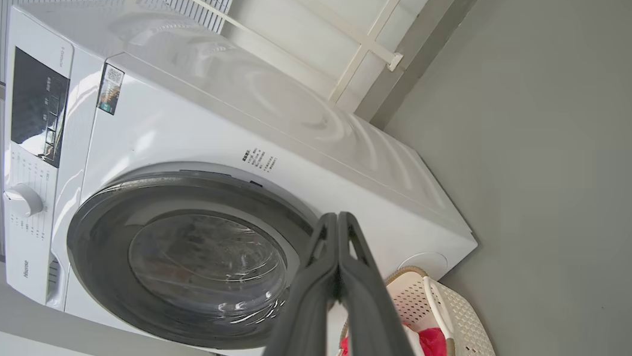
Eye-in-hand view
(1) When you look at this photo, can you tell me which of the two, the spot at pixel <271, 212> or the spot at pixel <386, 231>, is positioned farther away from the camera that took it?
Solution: spot at pixel <386, 231>
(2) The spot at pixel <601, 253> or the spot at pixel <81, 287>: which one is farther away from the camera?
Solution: spot at pixel <81, 287>
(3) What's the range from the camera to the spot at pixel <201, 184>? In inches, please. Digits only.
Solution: 17.0
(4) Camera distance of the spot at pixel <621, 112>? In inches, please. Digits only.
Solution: 17.9
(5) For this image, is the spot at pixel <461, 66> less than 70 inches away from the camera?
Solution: Yes
